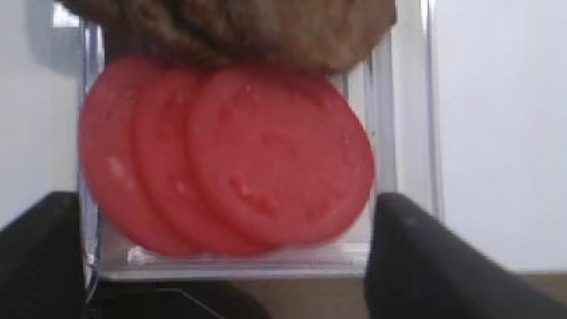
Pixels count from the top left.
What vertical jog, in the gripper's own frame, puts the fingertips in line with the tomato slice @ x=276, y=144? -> The gripper should go 38 mm down.
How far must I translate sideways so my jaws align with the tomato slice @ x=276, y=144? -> That's 20 mm to the right.
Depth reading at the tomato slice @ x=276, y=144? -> The tomato slice @ x=276, y=144 sits about 253 mm away.
